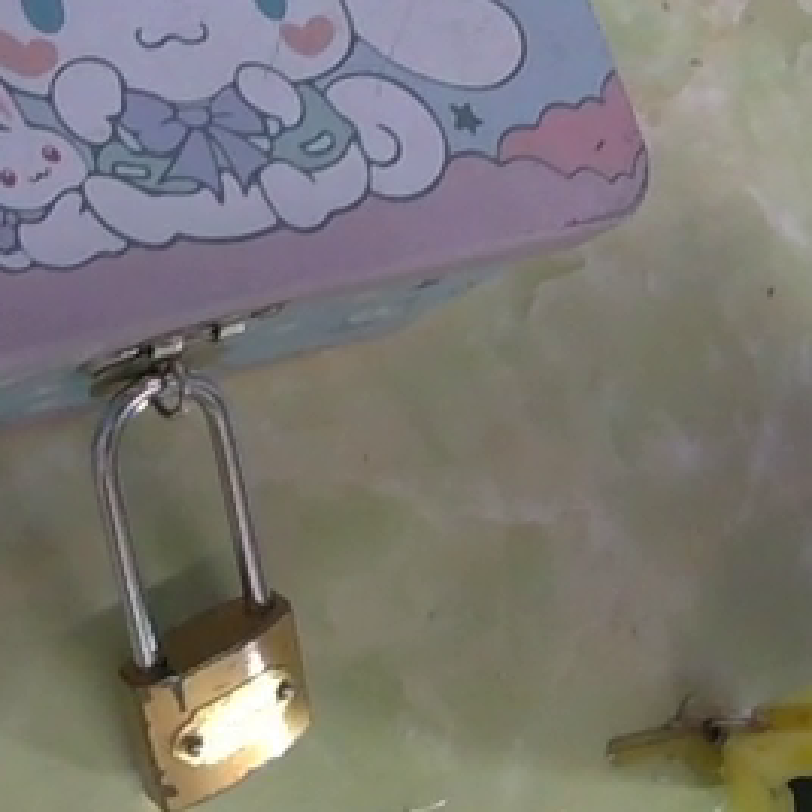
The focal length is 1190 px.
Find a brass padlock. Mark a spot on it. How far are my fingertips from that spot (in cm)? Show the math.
Where the fingertips would meet: pixel (456, 620), depth ≈ 9.5 cm
Brass padlock: pixel (216, 686), depth ≈ 19.3 cm
Forward = object depth - fingertip depth = 19.3 - 9.5 = 9.8 cm
Right of the fingertips ≈ -3.8 cm
Down from the fingertips ≈ 4.2 cm
Straight-line distance = sqrt(forward^2 + right^2 + down^2) = sqrt(9.8^2 + (-3.8)^2 + 4.2^2) = 11.3 cm
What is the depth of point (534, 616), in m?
0.26
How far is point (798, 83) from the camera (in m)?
0.38
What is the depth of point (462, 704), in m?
0.24
